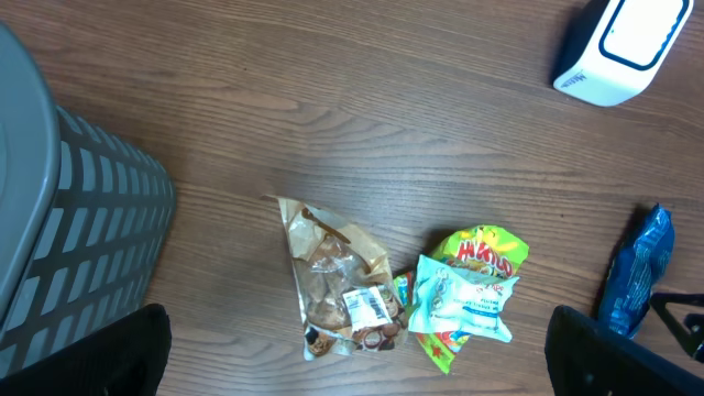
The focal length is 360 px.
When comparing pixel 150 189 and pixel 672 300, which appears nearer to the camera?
pixel 150 189

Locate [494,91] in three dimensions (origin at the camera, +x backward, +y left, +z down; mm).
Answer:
(-452, -179, -137)

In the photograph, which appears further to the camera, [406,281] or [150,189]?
[406,281]

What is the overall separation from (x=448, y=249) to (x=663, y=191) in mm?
331

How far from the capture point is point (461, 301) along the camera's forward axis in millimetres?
364

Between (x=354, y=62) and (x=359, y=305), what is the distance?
285 millimetres

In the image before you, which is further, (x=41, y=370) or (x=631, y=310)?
(x=631, y=310)

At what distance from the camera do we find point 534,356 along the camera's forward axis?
0.450 metres

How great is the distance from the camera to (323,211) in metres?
0.392

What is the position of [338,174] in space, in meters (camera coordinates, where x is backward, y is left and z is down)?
(-0.431, 0.019, -0.030)

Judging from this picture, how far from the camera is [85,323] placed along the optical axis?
9.66 inches

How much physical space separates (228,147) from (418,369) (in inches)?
13.86

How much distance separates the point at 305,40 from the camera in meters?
0.432

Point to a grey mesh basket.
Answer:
(77,220)

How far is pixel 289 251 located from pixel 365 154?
147 millimetres

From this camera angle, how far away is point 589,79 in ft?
1.359

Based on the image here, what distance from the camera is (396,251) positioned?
0.436m

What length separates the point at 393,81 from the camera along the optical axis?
1.445ft
